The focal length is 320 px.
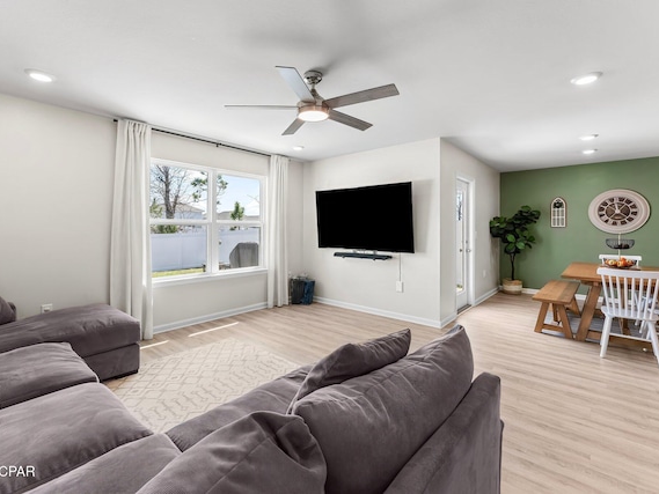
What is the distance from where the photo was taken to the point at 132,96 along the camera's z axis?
2849 mm

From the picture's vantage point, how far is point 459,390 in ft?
3.61

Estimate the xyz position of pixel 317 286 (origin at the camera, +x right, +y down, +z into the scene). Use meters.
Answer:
(-0.21, 0.70, 5.62)

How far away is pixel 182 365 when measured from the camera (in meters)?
3.01

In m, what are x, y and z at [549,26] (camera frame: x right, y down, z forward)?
(1.29, -1.30, 1.91)

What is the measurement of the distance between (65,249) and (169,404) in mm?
2093

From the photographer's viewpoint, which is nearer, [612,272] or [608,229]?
[612,272]

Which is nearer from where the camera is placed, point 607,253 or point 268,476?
point 268,476

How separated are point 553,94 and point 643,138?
2.51 meters

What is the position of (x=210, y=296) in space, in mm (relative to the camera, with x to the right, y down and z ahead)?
(-1689, 703, 4451)

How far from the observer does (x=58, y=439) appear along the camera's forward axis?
1.19 m

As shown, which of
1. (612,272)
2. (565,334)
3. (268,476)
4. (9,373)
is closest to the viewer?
(268,476)

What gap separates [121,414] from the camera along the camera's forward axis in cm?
140

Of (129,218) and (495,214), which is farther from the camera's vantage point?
(495,214)

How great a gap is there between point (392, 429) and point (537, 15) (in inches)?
89.4

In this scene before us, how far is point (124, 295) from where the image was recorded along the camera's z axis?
3525mm

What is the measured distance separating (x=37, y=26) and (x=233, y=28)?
46.2 inches

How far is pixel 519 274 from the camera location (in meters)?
6.61

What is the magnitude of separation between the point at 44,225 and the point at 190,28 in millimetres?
2553

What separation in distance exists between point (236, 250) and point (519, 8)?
4.23 metres

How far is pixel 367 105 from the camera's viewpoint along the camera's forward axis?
308 centimetres

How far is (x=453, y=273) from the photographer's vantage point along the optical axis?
180 inches

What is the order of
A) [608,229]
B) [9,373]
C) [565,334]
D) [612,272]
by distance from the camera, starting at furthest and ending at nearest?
[608,229] → [565,334] → [612,272] → [9,373]
